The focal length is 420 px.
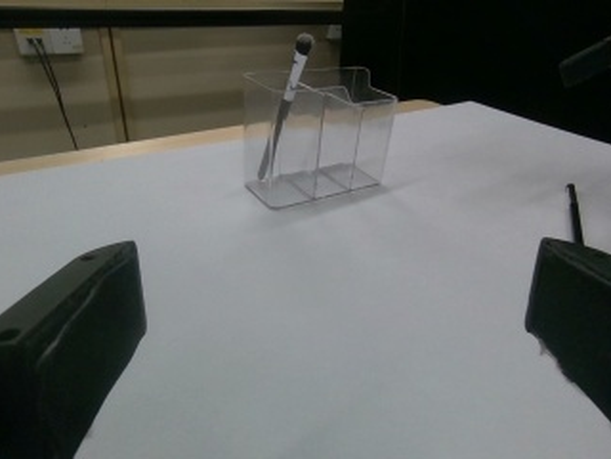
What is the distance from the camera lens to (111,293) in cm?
7.1

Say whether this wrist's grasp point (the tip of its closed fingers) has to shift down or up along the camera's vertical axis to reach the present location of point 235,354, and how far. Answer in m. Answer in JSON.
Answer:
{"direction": "down", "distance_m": 0.060}

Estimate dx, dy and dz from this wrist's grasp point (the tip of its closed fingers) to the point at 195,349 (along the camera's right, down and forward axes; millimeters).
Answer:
(-66, 57, 110)

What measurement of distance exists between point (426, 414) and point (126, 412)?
14.2 cm

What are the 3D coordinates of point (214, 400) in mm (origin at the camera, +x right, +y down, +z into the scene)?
(-44, 83, 198)

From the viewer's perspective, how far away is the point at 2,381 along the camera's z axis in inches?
2.08

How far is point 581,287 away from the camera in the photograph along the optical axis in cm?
7.9

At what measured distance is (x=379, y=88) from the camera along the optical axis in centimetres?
157.7

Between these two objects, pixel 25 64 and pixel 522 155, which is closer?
pixel 522 155

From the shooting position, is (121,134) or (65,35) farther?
(121,134)

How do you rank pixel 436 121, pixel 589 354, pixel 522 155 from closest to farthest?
pixel 589 354 → pixel 522 155 → pixel 436 121

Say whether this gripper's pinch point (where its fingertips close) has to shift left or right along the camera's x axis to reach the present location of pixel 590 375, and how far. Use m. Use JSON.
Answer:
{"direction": "right", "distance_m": 0.047}

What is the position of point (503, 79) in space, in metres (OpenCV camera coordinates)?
(0.568, -0.432, 1.201)

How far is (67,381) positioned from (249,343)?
17.6 cm

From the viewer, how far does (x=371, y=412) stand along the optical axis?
200mm

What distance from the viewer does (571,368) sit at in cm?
8.2

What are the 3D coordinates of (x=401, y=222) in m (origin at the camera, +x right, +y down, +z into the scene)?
(0.082, -0.006, 0.355)

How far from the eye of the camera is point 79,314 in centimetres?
6.2

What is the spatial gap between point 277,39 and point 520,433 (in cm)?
176.0

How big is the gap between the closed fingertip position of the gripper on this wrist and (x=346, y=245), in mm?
208

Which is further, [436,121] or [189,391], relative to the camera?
[436,121]

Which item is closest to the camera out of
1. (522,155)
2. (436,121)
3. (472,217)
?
(472,217)

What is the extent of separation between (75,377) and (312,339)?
18.4 centimetres

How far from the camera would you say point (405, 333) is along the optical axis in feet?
0.807

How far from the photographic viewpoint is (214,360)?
21.9 cm

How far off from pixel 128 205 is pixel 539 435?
32.1cm
